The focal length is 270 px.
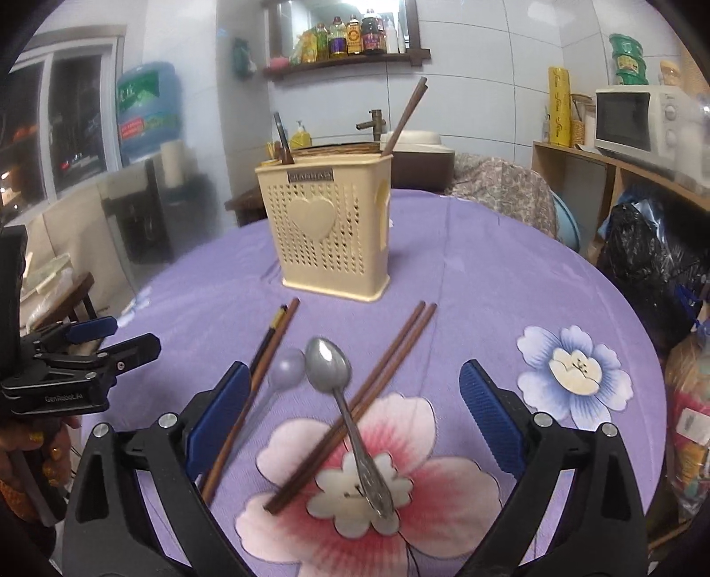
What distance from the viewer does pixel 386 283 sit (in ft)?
1.085

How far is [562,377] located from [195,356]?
0.359m

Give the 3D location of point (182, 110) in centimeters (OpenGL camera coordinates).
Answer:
(-71.6, 73.2, -78.3)

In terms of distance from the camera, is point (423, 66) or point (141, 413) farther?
point (423, 66)

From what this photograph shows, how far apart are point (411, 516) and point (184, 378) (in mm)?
228

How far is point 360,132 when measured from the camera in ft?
3.666

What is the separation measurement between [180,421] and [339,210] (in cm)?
22.9

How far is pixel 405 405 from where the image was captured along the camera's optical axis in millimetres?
192

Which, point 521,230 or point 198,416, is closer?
point 198,416

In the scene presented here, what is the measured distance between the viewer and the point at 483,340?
0.784 feet

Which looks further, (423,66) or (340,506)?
(423,66)

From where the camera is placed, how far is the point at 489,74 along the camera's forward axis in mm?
830

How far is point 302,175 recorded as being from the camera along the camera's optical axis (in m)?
0.251

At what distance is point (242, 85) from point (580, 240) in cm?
154.6

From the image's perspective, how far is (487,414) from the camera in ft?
0.269

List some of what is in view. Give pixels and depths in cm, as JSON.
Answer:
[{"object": "black chopstick", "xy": [263, 345], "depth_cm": 25.1}, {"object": "metal spoon", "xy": [341, 400], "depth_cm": 19.6}, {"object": "purple flowered tablecloth", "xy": [510, 284], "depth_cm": 31.1}, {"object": "cream perforated utensil holder", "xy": [333, 231], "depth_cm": 27.6}, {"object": "translucent plastic spoon", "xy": [286, 371], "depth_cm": 21.9}]

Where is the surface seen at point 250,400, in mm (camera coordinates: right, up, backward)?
(-86, -94, -200)

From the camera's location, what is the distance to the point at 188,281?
1.252ft
